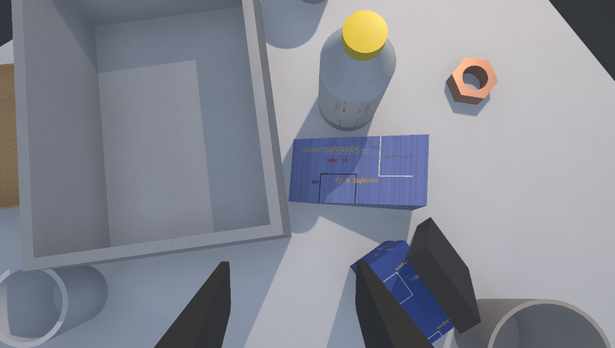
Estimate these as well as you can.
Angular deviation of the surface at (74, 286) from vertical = 3°
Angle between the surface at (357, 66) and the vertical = 28°
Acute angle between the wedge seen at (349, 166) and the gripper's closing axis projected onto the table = 5°
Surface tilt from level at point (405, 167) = 24°
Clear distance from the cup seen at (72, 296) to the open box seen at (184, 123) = 0.2 inches
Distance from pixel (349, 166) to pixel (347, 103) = 2.9 inches
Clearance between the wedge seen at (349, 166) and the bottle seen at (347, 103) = 0.5 inches
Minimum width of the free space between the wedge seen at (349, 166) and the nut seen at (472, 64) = 2.4 inches
